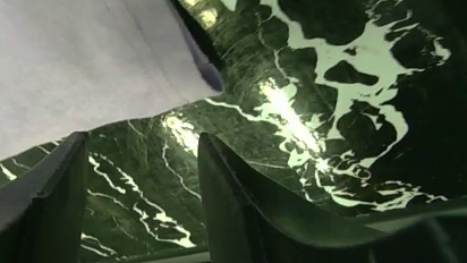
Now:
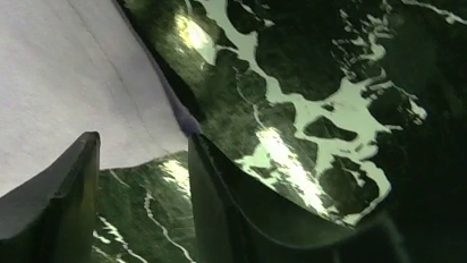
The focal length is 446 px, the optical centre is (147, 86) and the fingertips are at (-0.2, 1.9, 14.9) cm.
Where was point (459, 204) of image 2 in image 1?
out of view
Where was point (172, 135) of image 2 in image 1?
[192, 83]
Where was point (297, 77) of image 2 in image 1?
[320, 21]
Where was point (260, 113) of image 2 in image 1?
[280, 60]
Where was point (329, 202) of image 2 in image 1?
[346, 146]
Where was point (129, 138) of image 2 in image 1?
[149, 88]
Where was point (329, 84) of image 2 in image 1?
[353, 27]
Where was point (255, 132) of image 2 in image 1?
[275, 78]
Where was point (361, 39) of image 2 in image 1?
out of view
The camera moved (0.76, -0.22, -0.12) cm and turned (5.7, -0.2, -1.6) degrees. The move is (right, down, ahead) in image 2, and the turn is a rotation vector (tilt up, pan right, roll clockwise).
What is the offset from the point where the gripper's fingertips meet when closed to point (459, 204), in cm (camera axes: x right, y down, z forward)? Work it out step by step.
In image 1: out of view, so can't triangulate
Estimated depth ≈ 16.3 cm
Right of the camera ≈ 11.6 cm
Down from the camera ≈ 4.4 cm
From the fingertips = (right, down, depth) - fingertips = (11.6, 4.4, 16.3) - (-0.2, 1.9, 14.9) = (11.8, 2.5, 1.4) cm
Would the fingertips close on that exact spot? no
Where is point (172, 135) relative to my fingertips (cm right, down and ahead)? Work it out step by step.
In image 1: (192, 83)
Lens distortion: small
Without the rotation = (192, 83) rotated by (-5.7, 0.2, 1.6) degrees = (193, 129)
Disparity in x = 193 - 172 = 21 px
Pixels from centre = 193 - 147 = 46 px
Depth = (focal length * move right - pixels from centre * move ahead) / disparity = (446 * 0.76 - 46 * (-0.12)) / 21 = (338.96 - (-5.52)) / 21 = 344.48 / 21 = 16.4 cm
Right of the camera = (x - centre x) * depth / focal length = (172 - 147) * 16.4 / 446 = 0.9 cm
Down from the camera = (y - centre y) * depth / focal length = (135 - 86) * 16.4 / 446 = 1.8 cm
From the fingertips = (right, down, depth) - fingertips = (0.9, 1.8, 16.4) - (-0.2, 1.9, 14.9) = (1.1, -0.1, 1.5) cm
Would the fingertips close on that exact spot? maybe
